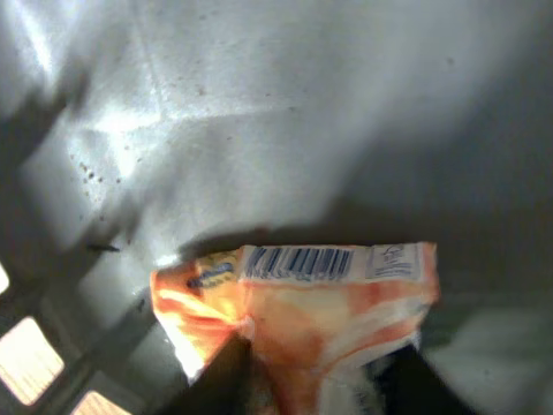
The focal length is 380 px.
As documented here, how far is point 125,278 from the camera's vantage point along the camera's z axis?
11.1 cm

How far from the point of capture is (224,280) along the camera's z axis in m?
0.09

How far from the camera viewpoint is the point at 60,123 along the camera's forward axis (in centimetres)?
9.2

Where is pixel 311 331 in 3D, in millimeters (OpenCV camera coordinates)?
(7, 26, 78)

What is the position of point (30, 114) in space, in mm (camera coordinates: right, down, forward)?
(-56, -21, 91)

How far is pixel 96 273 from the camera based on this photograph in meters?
0.11

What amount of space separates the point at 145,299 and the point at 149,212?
2.9 centimetres

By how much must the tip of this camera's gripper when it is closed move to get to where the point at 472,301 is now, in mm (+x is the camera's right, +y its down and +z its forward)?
(44, -9, 1)

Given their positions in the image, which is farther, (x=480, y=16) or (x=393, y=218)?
(x=393, y=218)

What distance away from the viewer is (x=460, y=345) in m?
0.10

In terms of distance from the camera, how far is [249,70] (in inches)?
3.19

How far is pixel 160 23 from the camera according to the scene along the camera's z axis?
0.08 m

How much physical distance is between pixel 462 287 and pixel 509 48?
5.8cm

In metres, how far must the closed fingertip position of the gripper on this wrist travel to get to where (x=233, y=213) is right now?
0.04

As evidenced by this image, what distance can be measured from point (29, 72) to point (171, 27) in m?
0.03

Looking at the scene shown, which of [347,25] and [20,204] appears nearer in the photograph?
[347,25]

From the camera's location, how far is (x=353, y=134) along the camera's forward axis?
0.272 feet

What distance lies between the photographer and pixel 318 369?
7.9 centimetres

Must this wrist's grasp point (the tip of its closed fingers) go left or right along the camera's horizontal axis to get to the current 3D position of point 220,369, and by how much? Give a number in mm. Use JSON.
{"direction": "left", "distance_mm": 18}

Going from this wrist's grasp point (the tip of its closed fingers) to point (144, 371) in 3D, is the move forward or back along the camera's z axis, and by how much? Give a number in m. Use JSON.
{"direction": "forward", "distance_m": 0.026}

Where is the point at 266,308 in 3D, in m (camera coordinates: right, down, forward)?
(-0.002, 0.022, 0.081)

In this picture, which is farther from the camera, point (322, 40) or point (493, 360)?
point (493, 360)

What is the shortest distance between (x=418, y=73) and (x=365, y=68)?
0.43 inches

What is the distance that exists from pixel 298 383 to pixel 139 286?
56mm

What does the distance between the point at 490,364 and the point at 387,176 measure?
0.217 ft
